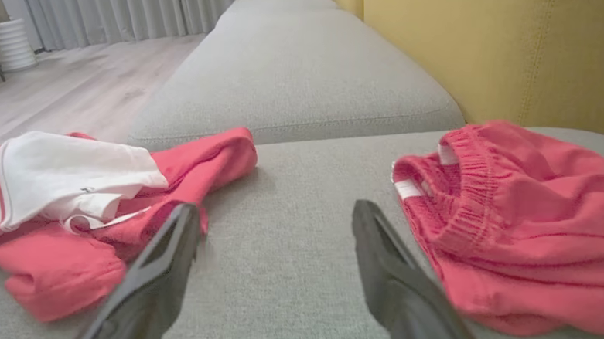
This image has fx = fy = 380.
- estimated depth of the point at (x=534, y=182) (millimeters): 213
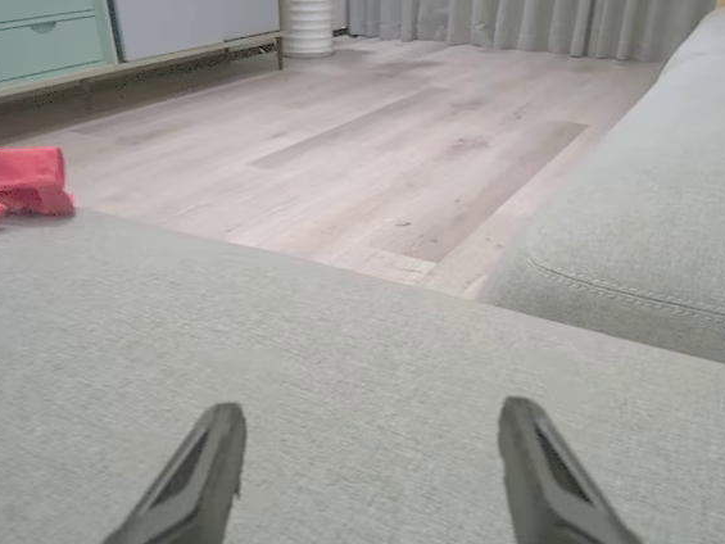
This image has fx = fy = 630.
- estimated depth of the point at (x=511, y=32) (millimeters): 3621
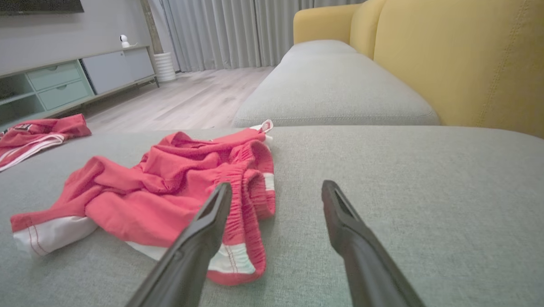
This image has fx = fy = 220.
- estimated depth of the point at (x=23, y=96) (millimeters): 1574
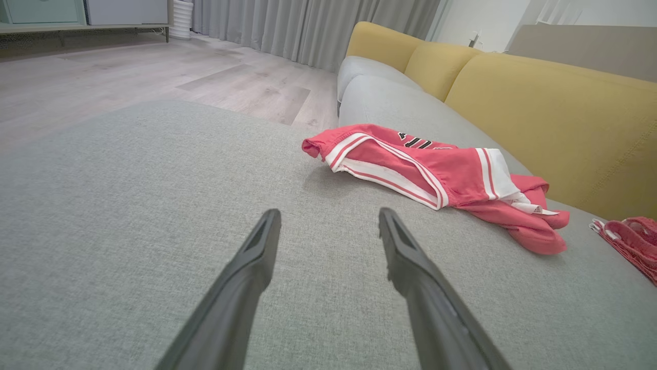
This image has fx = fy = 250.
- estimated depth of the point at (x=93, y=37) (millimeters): 1916
